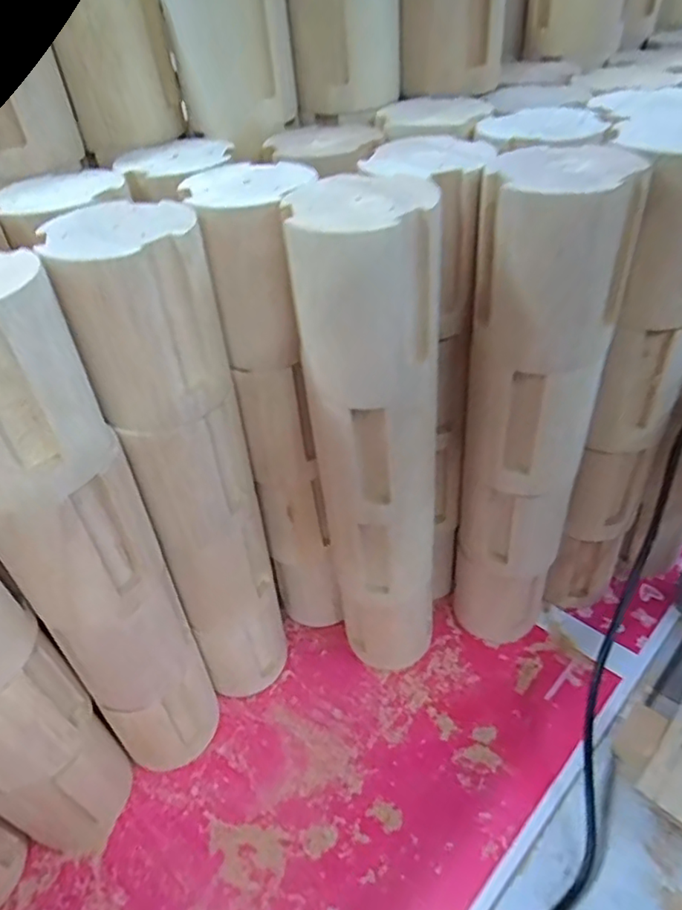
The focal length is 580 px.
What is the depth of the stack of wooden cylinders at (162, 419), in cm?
41.1
